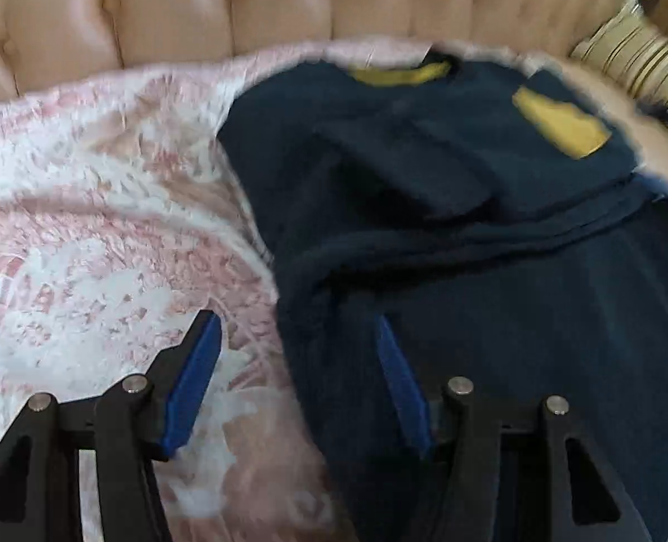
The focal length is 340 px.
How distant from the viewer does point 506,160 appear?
0.150 metres

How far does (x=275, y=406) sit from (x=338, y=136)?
123 millimetres

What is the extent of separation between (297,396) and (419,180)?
0.101m

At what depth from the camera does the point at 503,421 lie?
0.229 feet

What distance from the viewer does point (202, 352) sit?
3.74 inches

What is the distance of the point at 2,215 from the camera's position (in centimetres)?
12.6

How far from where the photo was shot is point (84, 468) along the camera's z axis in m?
0.083

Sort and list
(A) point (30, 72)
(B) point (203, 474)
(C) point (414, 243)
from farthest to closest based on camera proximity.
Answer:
(A) point (30, 72) → (C) point (414, 243) → (B) point (203, 474)

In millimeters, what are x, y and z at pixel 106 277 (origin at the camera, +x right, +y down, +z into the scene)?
(-99, 5, 128)

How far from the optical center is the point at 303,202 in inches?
5.87

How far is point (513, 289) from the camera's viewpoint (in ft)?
0.444

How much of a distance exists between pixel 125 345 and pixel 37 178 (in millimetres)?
131

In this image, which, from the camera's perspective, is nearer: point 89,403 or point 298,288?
point 89,403

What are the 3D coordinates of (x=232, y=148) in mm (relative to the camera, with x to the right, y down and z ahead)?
(-57, -69, 181)

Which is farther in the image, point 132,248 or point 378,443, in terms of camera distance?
point 132,248

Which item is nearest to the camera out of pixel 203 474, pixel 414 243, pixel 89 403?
pixel 89 403

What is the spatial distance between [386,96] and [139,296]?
0.585 feet

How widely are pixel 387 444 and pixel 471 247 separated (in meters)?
0.084

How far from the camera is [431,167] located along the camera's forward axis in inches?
5.67

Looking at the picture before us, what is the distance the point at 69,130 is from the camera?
176 mm

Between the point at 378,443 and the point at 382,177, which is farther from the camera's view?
the point at 382,177

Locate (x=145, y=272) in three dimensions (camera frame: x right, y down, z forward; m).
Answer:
(-0.084, 0.002, 0.138)

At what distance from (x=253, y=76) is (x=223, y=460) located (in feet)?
0.954
